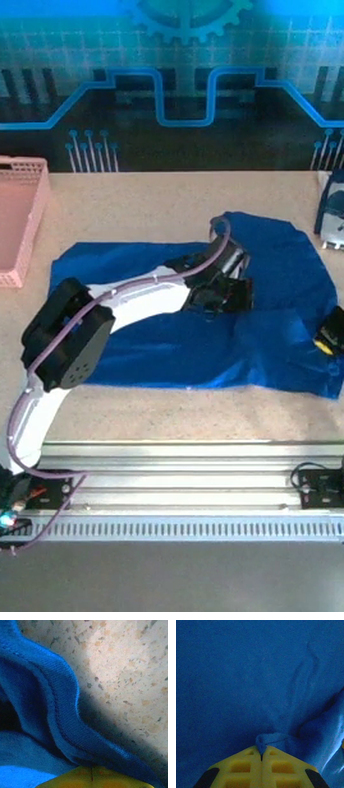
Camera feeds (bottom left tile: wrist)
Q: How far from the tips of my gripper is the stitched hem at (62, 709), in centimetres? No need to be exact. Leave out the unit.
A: 5
